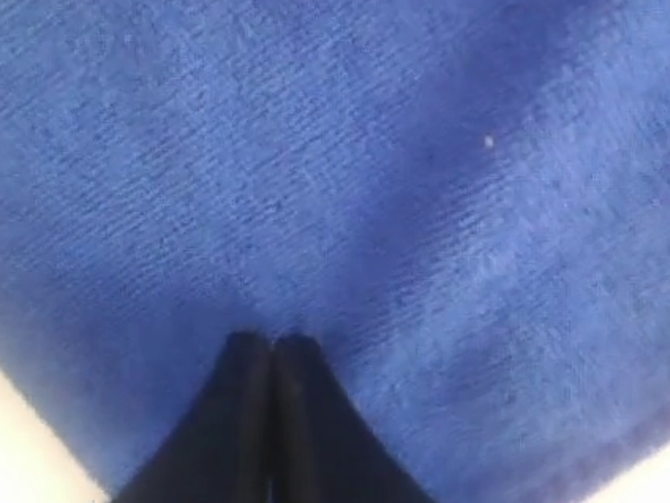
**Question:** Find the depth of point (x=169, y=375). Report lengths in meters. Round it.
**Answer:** 0.12 m.

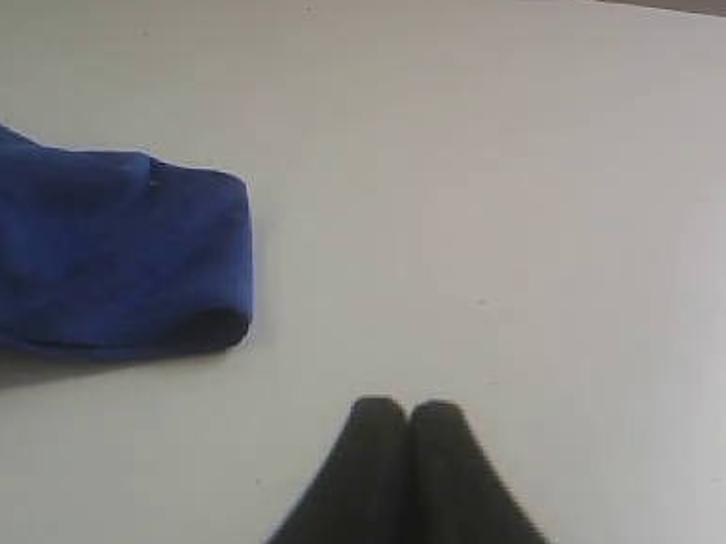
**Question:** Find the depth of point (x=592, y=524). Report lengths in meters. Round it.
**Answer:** 0.31 m.

